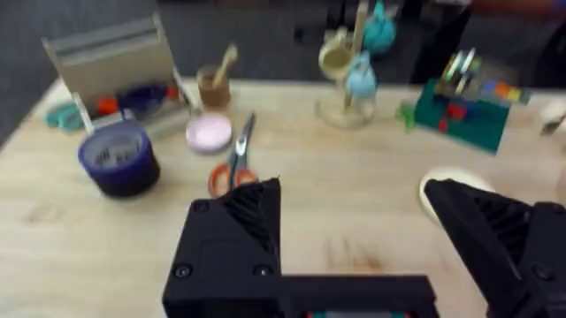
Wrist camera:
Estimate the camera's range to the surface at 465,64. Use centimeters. Roughly 56.6 centimeters.
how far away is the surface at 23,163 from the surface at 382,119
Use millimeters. Looks like 635 millimeters.
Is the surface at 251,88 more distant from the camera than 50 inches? Nope.
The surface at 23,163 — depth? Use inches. The camera is 21.1 inches from the surface at 23,163.
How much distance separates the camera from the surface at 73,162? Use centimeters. I'd say 54.0 centimeters.
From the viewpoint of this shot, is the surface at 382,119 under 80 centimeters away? Yep.
